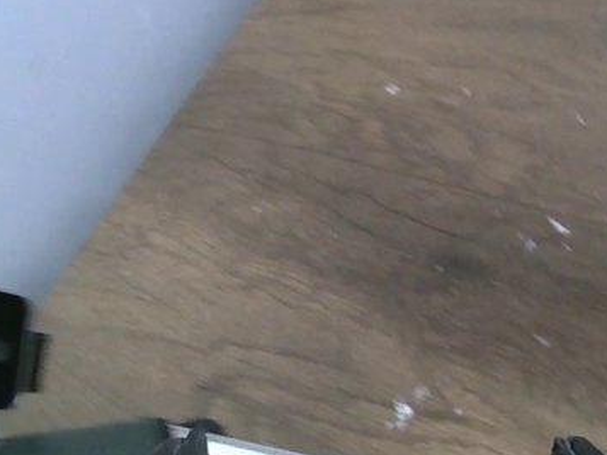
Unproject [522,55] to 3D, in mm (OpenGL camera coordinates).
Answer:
(155, 122, -454)

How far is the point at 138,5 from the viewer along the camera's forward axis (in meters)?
0.65

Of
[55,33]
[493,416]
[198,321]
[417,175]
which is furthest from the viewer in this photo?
[55,33]

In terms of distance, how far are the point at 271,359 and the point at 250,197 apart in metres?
0.14

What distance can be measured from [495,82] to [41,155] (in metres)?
0.41

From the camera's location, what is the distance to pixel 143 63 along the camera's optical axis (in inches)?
26.35

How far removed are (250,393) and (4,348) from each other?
207mm

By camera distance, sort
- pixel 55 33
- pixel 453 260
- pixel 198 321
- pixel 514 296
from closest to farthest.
pixel 514 296, pixel 453 260, pixel 198 321, pixel 55 33

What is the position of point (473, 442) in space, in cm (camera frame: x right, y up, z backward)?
(8.9, -11.3, -33.7)

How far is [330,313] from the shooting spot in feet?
1.40

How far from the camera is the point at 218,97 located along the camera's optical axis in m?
0.61

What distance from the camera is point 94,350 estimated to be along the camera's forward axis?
0.52 meters

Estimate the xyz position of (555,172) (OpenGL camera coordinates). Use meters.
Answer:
(0.155, 0.034, -0.393)

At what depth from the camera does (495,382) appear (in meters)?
0.35

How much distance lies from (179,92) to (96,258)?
21.2cm

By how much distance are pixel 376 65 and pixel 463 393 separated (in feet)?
0.93

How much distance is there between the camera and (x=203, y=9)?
698mm

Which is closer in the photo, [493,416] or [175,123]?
[493,416]

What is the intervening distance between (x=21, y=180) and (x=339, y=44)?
0.30 m

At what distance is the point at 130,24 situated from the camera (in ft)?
2.13

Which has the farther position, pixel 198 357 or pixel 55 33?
pixel 55 33

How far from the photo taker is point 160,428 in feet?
0.60

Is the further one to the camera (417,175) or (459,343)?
(417,175)
